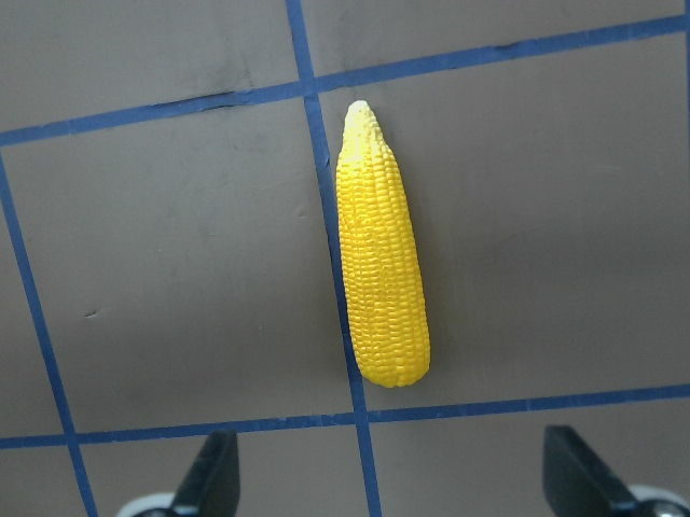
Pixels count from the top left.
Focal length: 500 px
Check the distance from my fingertips to the corn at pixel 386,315. Answer in centimeters. Tell me briefly. My estimate: 15.1 cm.
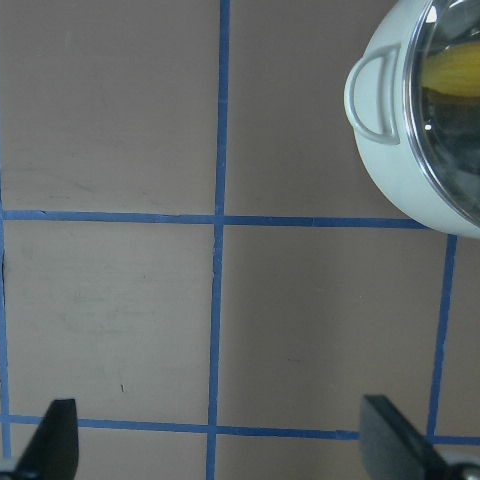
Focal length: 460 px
Check the distance from my fingertips to the lid. Answer in centimeters. Tell me briefly. My estimate: 36.4 cm.
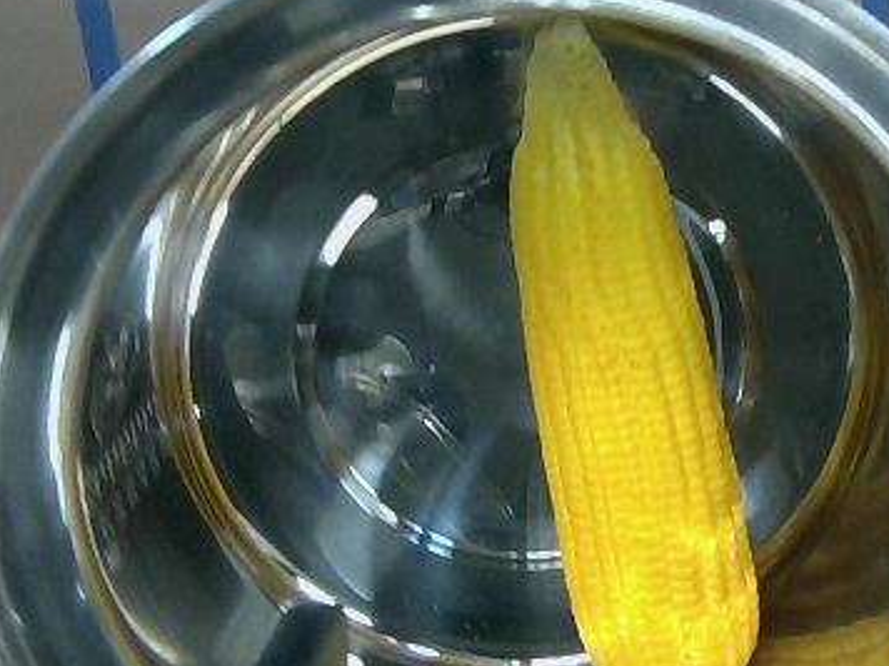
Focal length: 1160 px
Check the distance from my fingertips to the corn at pixel 650,517. Answer in centimeters. Tell me briefly. My estimate: 12.0 cm.
